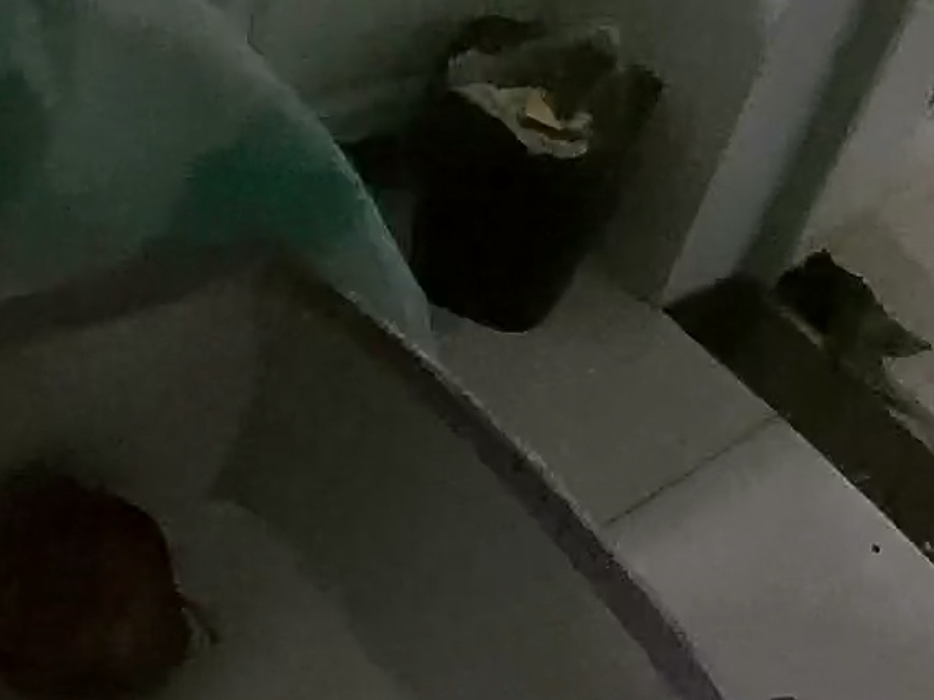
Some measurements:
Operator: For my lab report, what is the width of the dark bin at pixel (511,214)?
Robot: Roughly 228 millimeters
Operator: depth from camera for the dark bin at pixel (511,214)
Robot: Roughly 1053 millimeters
